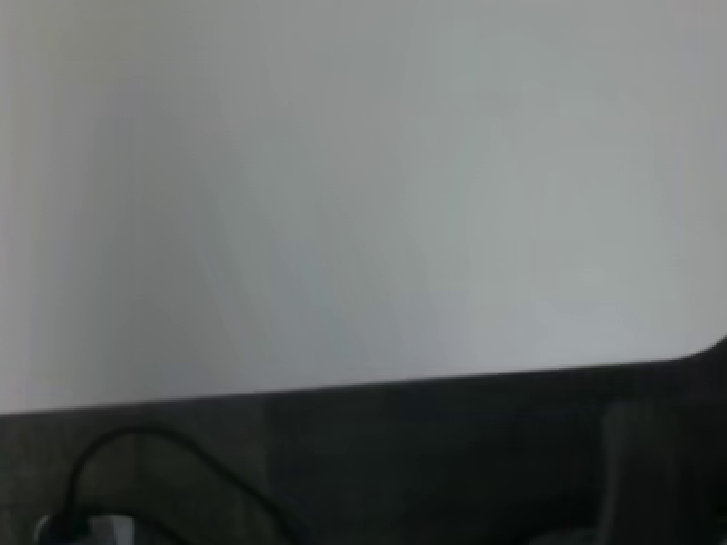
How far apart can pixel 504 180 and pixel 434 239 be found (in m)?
0.041

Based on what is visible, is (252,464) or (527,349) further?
(252,464)

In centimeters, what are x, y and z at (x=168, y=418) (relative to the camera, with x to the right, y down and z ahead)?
(-22.0, 16.6, 136.5)

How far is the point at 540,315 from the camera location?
51.7 cm

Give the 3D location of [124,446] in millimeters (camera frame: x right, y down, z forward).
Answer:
(-268, 197, 1365)

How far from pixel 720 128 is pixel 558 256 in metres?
0.094

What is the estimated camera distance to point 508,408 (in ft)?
4.490

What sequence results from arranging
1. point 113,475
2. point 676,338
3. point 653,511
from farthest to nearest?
1. point 113,475
2. point 676,338
3. point 653,511

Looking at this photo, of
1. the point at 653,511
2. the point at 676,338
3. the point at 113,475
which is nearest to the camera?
the point at 653,511

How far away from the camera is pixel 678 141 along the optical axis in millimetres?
517

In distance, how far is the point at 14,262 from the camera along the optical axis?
0.521 m

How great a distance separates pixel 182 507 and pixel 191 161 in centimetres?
91.4

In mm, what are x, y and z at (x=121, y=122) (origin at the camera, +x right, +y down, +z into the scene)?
(-106, -66, 521)

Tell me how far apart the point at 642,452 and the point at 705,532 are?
16 mm

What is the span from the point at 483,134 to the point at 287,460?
0.905 metres

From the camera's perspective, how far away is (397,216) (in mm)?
518

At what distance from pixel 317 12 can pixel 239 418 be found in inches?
35.44

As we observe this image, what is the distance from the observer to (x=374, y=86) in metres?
0.519

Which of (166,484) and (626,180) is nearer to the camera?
(626,180)

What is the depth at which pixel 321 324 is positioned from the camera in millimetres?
518

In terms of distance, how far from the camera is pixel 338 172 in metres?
0.519

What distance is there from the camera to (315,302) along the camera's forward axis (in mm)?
518

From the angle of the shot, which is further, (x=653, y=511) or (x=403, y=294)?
(x=403, y=294)
